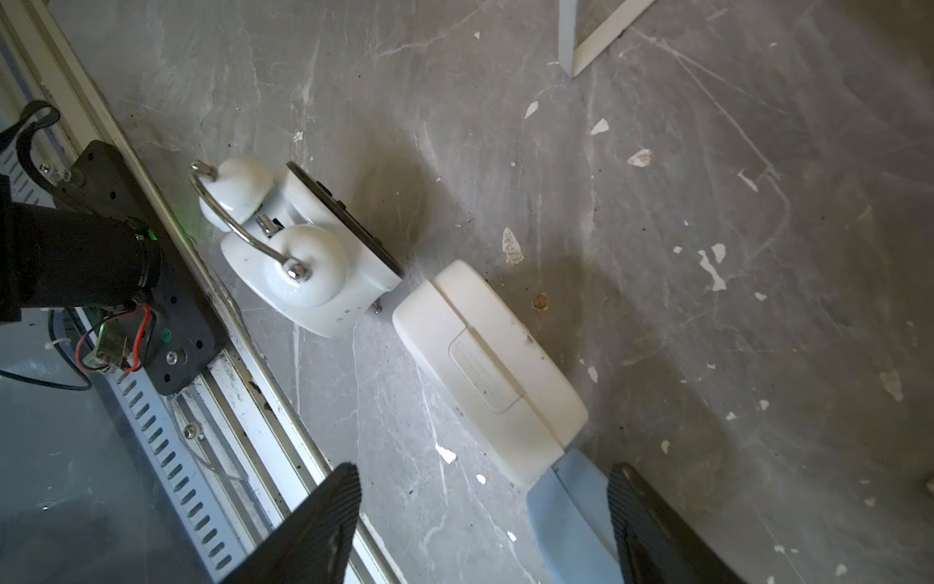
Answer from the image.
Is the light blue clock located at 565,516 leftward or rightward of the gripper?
Right, as far as I can tell.
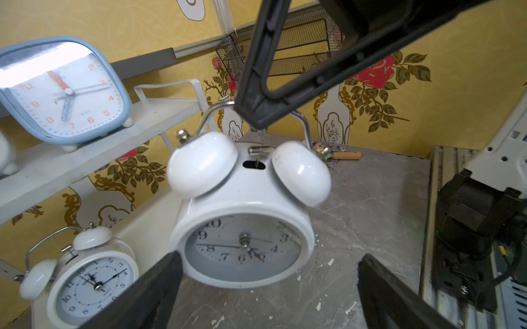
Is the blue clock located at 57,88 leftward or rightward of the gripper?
Left, as far as I can tell.
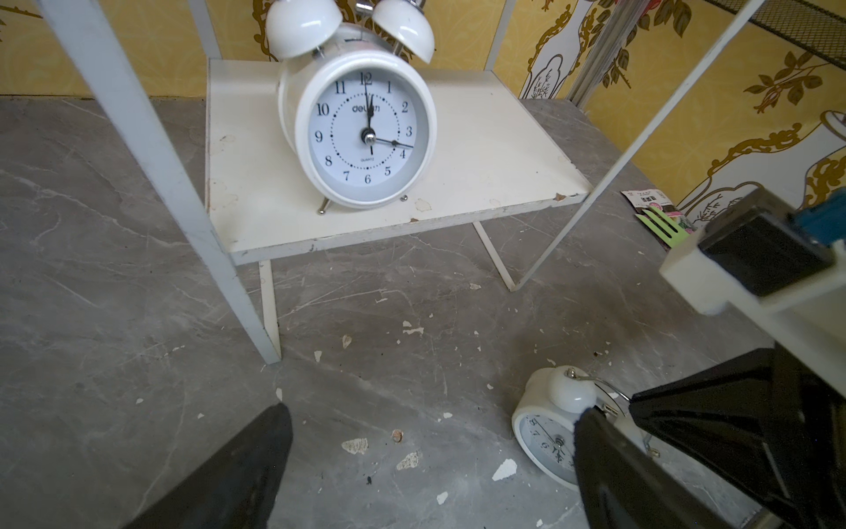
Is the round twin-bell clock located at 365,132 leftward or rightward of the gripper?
Left, as far as I can tell.
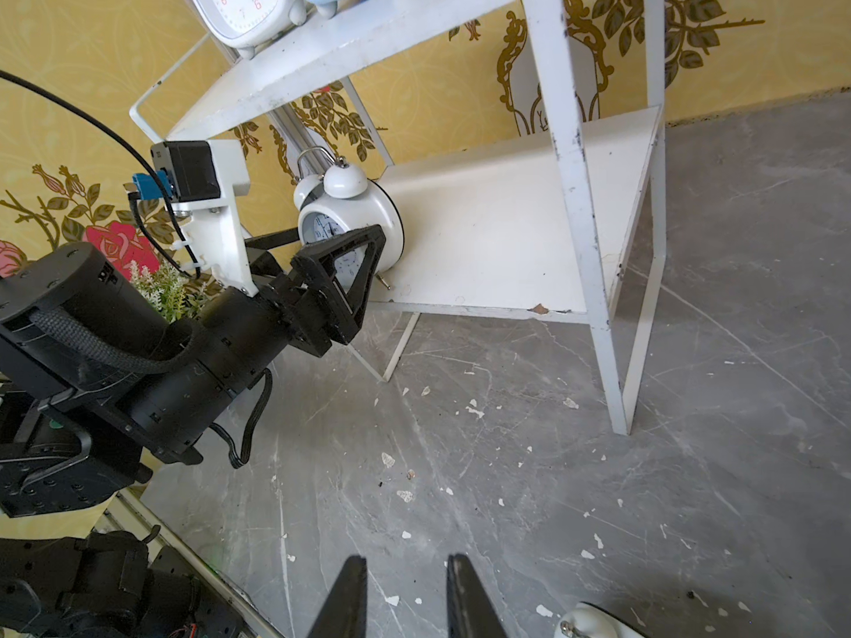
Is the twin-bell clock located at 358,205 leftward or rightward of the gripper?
Left, as far as I can tell.
